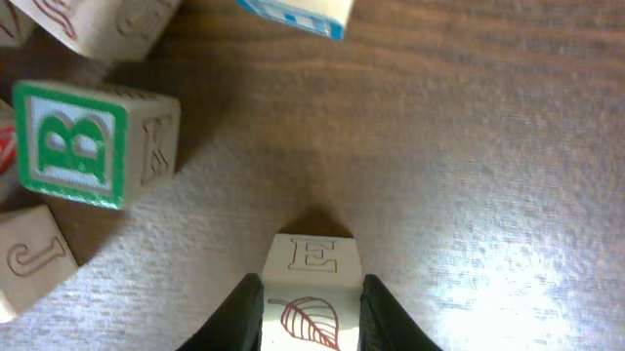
Give the horizontal offset in the image from the fingertips to the block @ <37, 263>. Use centimeters.
left 9.8 cm

what's the forward distance to the block @ <37, 263> from the fingertips along the gripper's axis
Use centimeters.
about 1.7 cm

